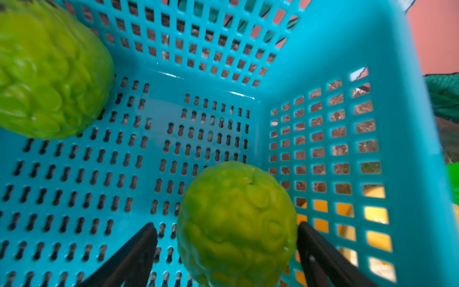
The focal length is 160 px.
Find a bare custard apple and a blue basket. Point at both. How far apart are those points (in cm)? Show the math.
Bare custard apple: pixel (235, 198), depth ≈ 8.0 cm
Blue basket: pixel (322, 62), depth ≈ 11.4 cm
Offset across the image ≈ 10.1 cm
Depth offset = 11.4 - 8.0 = 3.4 cm
Straight-line distance = √(offset across the image² + depth offset²) = √(10.1² + 3.4²) = 10.7 cm
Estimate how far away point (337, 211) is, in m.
0.09
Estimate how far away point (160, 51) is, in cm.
13.2
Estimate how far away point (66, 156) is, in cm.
11.6
